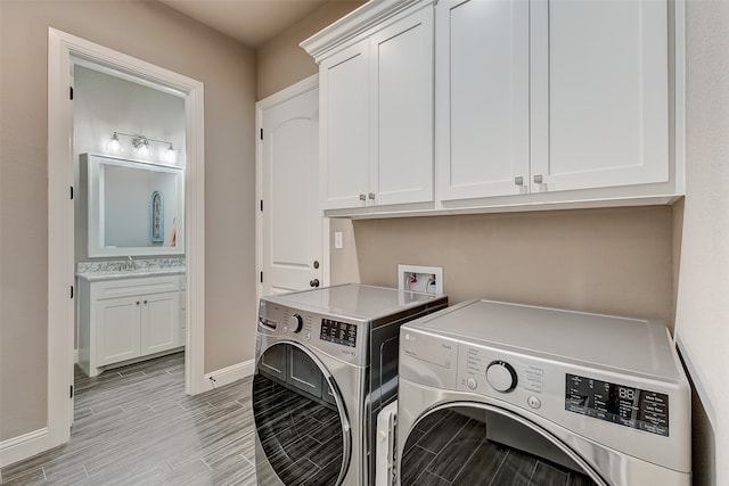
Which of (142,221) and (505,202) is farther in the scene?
(142,221)

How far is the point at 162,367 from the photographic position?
3121 mm

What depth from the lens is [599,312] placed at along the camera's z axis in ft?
4.10

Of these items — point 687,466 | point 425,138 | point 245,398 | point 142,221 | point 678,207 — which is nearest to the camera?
point 687,466

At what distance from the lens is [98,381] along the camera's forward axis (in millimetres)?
2766

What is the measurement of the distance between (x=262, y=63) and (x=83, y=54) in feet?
4.13

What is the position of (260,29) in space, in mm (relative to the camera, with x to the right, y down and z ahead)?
(-828, -1702, 2609)

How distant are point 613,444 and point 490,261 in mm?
952

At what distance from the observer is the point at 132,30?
2209 millimetres

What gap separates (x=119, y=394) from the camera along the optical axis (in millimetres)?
2543

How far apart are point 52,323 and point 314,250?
62.2 inches

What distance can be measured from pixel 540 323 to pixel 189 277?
2.40 m

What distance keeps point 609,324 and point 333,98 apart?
5.30 ft

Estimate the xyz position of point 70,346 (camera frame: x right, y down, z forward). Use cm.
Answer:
(-176, 62, 196)

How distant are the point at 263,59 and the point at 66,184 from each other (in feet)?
5.82

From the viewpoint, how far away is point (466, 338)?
2.98ft

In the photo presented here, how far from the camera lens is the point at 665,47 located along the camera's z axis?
89 centimetres

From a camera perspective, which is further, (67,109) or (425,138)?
(67,109)

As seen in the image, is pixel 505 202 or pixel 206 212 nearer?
pixel 505 202

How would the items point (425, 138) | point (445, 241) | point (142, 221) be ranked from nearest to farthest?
point (425, 138) → point (445, 241) → point (142, 221)

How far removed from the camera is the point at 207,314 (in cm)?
261

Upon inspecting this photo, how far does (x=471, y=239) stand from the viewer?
1.61 meters

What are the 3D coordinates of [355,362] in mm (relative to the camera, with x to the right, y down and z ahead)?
(-29, 406, 1114)
